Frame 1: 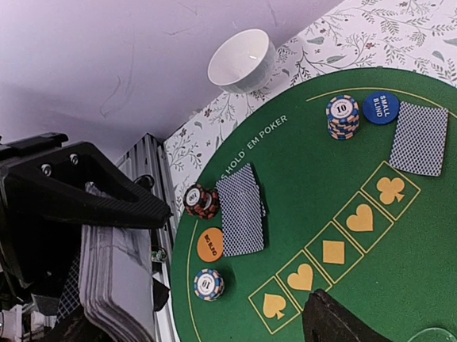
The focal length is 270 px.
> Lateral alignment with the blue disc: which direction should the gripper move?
right
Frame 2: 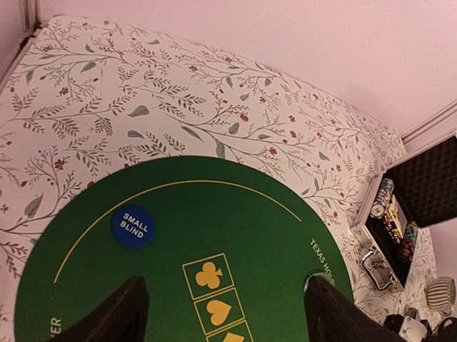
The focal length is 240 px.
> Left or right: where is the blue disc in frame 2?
left
